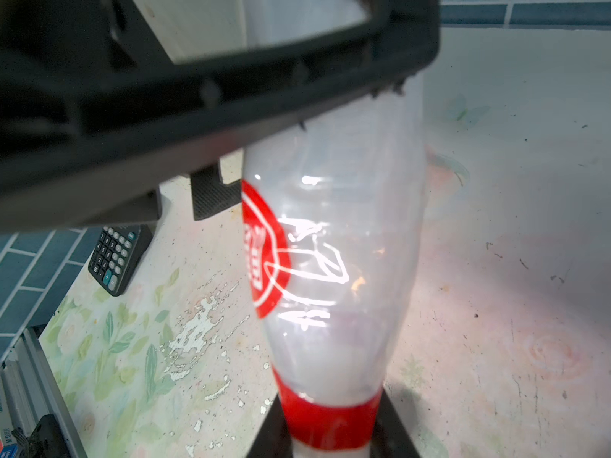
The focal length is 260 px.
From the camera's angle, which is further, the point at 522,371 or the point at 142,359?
the point at 142,359

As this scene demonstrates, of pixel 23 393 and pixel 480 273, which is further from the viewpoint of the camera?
pixel 23 393

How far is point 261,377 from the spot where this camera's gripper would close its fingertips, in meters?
0.232

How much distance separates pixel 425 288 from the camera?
24.4 cm

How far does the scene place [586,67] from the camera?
24.5 centimetres

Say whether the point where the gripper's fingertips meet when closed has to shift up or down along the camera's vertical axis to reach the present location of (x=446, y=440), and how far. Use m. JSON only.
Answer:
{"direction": "down", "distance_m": 0.110}

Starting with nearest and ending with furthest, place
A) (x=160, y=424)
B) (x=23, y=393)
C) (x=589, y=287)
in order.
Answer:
(x=589, y=287)
(x=160, y=424)
(x=23, y=393)

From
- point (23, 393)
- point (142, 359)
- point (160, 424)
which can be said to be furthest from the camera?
point (23, 393)

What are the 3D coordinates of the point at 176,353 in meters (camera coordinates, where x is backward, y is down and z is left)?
(-0.360, 0.159, 0.172)

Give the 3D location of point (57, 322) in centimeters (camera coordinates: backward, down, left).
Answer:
(-51.3, 16.3, 45.5)

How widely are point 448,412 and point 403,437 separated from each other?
0.197 m

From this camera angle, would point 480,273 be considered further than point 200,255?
No

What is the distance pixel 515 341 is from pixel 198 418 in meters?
0.346

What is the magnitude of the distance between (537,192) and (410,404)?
22.0 cm

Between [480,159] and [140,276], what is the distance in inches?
20.22

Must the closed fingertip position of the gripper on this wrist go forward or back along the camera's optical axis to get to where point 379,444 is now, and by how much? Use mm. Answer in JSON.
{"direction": "back", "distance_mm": 28}

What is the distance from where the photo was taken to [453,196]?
26.1 centimetres

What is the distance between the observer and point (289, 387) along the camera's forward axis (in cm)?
6.9

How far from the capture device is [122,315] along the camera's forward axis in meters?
0.437

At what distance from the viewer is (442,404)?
0.208 metres

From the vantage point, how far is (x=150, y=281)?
433mm

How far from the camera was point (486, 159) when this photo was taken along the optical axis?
0.849 feet

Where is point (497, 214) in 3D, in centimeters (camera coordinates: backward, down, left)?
(-23.7, -1.3, -18.8)

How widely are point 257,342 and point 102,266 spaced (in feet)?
1.128

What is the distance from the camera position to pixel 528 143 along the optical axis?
0.806ft

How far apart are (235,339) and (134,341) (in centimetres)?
19.1

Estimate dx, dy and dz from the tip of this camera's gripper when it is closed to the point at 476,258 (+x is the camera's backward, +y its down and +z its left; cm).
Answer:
(-14.1, -2.8, -15.7)
